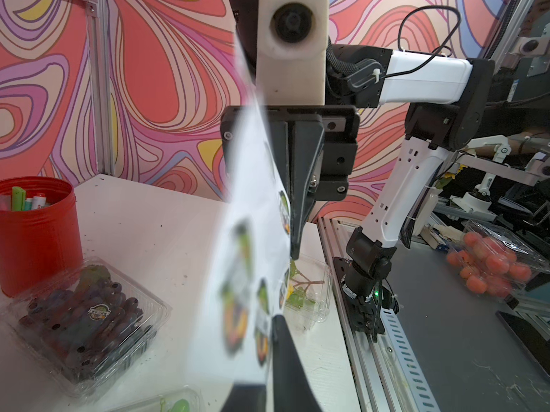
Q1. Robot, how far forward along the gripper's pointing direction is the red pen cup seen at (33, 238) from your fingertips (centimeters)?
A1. 22cm

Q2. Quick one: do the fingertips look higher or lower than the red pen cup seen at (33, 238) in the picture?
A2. lower

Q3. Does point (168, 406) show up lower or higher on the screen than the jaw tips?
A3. lower

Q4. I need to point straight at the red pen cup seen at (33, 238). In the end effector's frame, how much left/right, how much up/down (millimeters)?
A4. left 343mm / down 123mm

